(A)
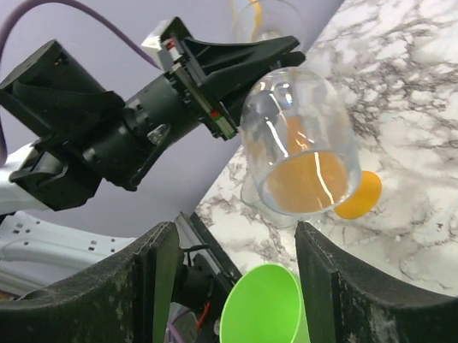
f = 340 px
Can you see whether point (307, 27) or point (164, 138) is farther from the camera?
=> Point (307, 27)
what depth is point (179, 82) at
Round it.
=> Roughly 27 centimetres
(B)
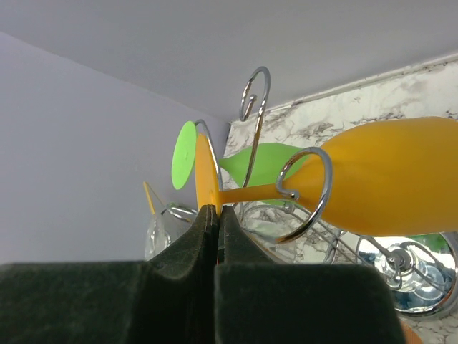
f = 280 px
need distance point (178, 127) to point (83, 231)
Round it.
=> Roughly 43 centimetres
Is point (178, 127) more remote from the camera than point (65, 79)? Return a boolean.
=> True
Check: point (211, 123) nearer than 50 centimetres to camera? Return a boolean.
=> False
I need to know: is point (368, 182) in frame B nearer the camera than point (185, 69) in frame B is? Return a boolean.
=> True
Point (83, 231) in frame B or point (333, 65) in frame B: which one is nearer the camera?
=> Point (333, 65) in frame B
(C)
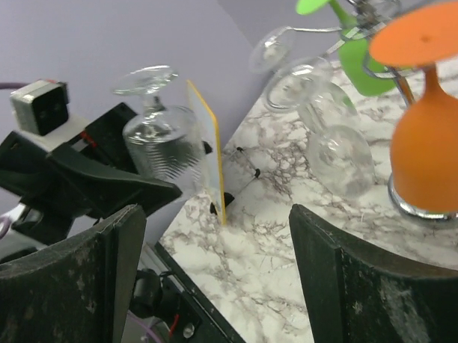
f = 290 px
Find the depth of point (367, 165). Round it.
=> Roughly 34 centimetres
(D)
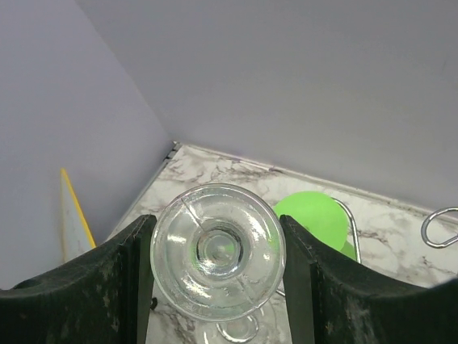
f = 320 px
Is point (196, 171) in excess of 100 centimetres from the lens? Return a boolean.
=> False
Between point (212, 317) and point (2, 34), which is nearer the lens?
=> Point (212, 317)
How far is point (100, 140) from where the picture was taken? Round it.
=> Roughly 77 centimetres
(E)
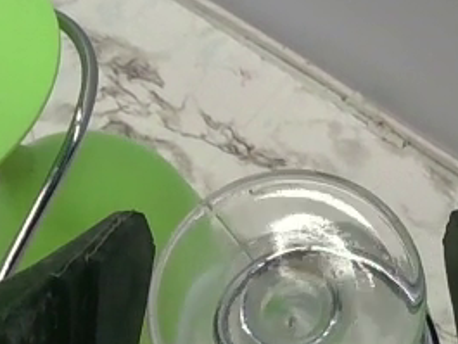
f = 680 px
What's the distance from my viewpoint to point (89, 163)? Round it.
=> Roughly 25 centimetres
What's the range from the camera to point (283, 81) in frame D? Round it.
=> Roughly 53 centimetres
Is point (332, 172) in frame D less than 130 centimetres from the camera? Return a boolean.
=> True
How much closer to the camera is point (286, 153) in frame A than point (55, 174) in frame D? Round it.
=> 50 centimetres
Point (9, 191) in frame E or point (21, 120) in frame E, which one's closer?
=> Point (21, 120) in frame E
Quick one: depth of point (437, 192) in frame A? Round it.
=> Roughly 36 centimetres
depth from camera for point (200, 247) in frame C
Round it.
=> Roughly 77 centimetres
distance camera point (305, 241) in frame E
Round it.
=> Roughly 14 centimetres
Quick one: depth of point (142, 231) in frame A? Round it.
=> Roughly 82 centimetres
